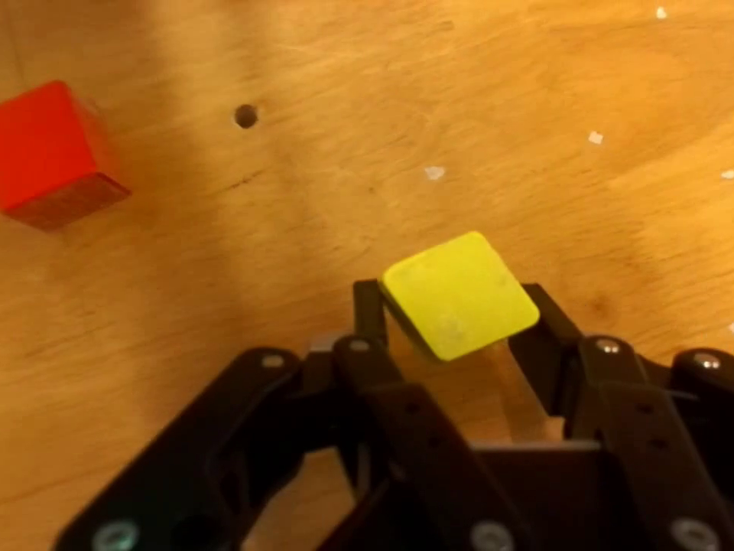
The point at (619, 249) is at a depth of 0.213 m.
Relative to the camera, the point at (256, 93) sits at a depth of 0.227 m.
The 3D distance between the point at (619, 249) and the point at (256, 93) comes to 0.154 m.
The distance between the camera and the point at (728, 136) comes out to 0.220 m.
The scene depth at the point at (82, 92) is 0.227 m.
The point at (348, 157) sits 0.222 m from the camera.
